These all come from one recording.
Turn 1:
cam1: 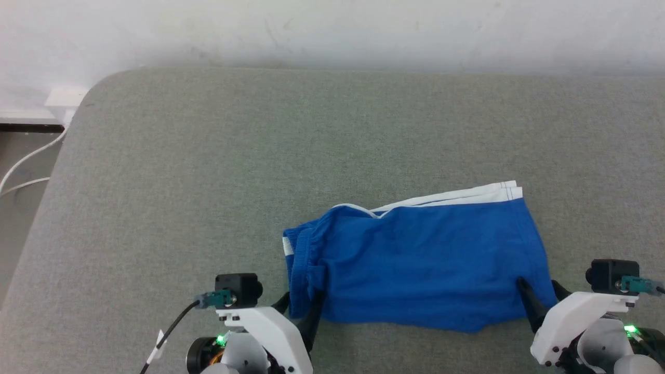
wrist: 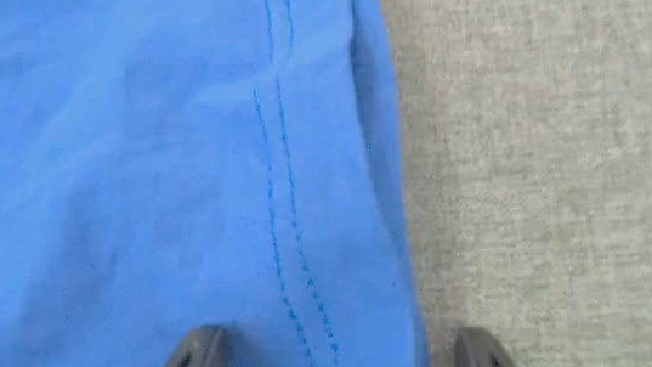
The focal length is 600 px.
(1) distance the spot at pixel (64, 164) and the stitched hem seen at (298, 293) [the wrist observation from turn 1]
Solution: About 0.058m.
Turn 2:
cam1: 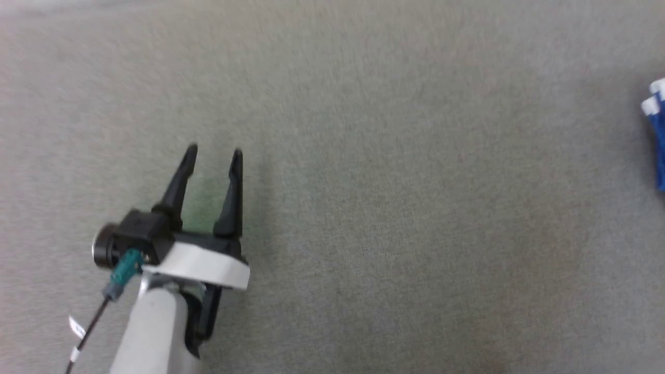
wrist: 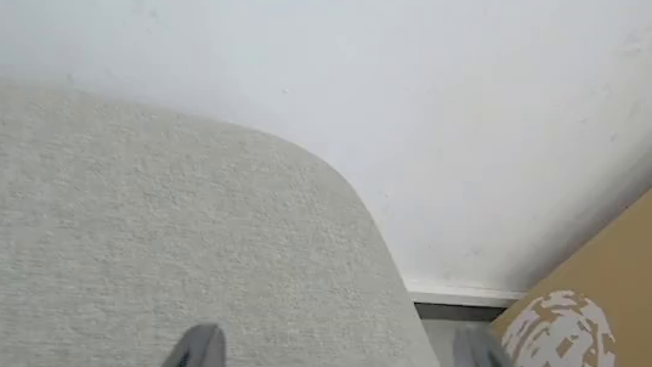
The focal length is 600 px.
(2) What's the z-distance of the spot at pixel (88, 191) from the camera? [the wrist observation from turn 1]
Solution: About 0.119m.
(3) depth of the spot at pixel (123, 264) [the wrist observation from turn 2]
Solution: About 0.270m.
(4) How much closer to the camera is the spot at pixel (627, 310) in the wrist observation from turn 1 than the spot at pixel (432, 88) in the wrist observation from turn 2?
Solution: 0.465m.
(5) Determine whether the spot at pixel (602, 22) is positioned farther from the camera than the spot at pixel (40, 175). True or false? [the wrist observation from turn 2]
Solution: True.
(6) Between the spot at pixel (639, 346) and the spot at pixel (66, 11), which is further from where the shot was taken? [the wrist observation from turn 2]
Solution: The spot at pixel (639, 346).
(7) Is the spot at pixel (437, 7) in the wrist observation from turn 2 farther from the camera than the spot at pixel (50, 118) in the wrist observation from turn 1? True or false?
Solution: True.
